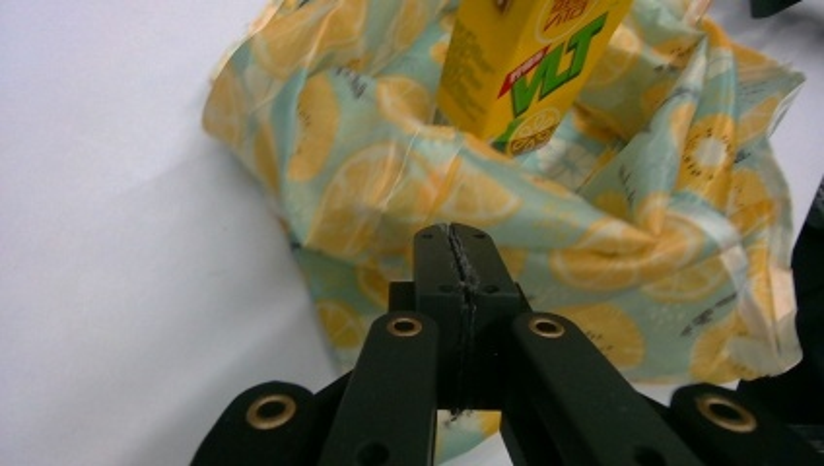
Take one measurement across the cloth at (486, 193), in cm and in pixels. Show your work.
Actual size ≈ 23.3 cm
Edges: (269, 193), (788, 193)
Apparent size = 788 - 269 = 519 px
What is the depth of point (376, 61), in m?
0.19
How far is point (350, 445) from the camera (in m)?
0.05
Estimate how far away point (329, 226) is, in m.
0.13
